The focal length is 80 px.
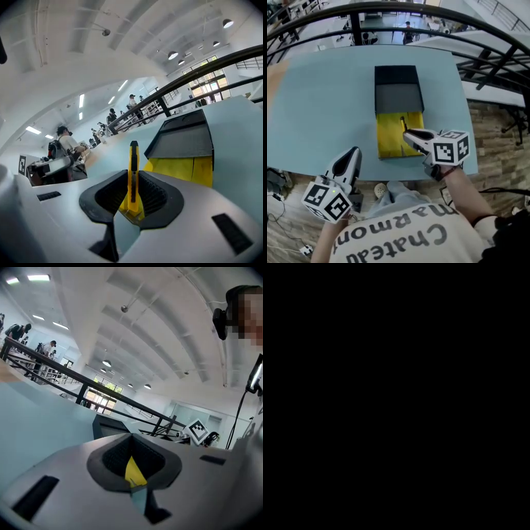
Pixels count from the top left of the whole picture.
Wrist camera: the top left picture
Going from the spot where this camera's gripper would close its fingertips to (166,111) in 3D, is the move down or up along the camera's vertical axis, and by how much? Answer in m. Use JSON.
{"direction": "up", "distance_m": 0.271}

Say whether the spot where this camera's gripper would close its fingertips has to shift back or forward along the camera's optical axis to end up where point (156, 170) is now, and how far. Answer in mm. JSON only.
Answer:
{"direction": "forward", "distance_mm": 144}

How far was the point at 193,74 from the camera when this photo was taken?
0.421m

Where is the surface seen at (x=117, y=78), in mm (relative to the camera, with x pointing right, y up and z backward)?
(-459, 1783, -2288)

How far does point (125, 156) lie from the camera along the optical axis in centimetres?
49.3

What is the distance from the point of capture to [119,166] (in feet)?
1.409

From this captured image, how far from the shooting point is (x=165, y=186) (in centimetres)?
6.0

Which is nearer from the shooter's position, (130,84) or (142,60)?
(142,60)

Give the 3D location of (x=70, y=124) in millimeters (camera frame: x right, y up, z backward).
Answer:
(-3902, 483, -4235)

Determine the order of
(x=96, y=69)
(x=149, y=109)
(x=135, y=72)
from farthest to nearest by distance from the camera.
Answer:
(x=149, y=109) → (x=135, y=72) → (x=96, y=69)

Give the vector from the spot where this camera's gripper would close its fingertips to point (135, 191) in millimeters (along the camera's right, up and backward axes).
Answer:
(11, -30, 13)

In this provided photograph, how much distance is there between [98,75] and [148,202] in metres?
2.658

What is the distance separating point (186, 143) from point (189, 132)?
53 millimetres

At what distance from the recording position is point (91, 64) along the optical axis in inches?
68.19

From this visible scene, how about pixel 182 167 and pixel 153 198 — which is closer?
pixel 153 198

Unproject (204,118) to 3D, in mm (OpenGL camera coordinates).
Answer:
(249, 46, -206)

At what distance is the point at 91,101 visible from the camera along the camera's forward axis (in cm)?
438.9

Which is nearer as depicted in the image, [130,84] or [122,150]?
[122,150]

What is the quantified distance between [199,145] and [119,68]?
3299mm

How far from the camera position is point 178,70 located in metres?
4.200

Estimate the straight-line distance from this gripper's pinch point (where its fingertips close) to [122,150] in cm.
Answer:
52.7

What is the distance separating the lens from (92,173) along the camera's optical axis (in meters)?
0.538

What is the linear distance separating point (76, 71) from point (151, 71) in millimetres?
3921

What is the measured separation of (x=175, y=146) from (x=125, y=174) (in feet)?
0.615

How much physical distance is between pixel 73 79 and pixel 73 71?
288mm

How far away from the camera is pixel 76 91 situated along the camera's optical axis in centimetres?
148.5

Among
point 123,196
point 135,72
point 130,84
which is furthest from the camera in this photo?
point 130,84
